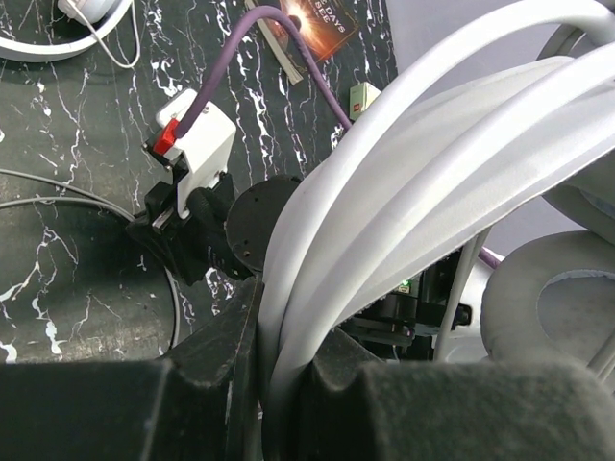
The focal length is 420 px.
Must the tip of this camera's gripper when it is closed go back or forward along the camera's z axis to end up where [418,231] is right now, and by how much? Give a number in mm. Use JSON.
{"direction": "back", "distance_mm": 62}

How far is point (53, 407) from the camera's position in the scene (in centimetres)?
3.0

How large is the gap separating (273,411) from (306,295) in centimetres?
2.4

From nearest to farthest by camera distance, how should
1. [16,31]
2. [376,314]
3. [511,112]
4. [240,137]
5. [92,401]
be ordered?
[92,401], [511,112], [376,314], [16,31], [240,137]

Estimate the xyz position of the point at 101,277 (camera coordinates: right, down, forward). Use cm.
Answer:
(-19.5, 4.4, 37.9)

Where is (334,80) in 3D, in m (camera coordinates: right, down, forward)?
(0.044, -0.246, 0.685)

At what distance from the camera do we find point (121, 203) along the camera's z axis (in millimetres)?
400

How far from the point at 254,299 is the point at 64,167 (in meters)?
0.333

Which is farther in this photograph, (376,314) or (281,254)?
(376,314)

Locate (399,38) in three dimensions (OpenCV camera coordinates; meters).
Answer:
(0.186, -0.390, 0.858)

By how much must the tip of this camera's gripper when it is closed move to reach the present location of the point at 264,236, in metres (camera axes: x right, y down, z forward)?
(-0.013, -0.016, 0.087)

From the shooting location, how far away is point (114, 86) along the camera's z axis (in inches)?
16.01

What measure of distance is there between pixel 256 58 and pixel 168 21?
130 millimetres

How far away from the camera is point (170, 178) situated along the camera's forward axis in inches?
17.42

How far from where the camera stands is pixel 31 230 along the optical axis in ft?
1.111

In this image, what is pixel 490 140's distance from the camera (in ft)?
0.258

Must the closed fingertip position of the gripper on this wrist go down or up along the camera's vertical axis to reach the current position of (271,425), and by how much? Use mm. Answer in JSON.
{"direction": "down", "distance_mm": 20}

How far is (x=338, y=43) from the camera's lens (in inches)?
26.33

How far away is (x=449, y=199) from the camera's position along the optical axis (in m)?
0.086

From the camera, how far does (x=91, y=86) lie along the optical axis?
39.0 centimetres

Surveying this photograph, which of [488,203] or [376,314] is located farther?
[376,314]

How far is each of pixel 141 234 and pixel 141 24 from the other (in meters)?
0.233

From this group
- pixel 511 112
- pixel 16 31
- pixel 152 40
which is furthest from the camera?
pixel 152 40

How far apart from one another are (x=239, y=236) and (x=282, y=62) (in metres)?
0.426

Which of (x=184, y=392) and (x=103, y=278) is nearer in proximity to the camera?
(x=184, y=392)

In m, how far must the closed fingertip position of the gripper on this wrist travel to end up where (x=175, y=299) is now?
0.315

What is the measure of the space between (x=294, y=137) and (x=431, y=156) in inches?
20.65
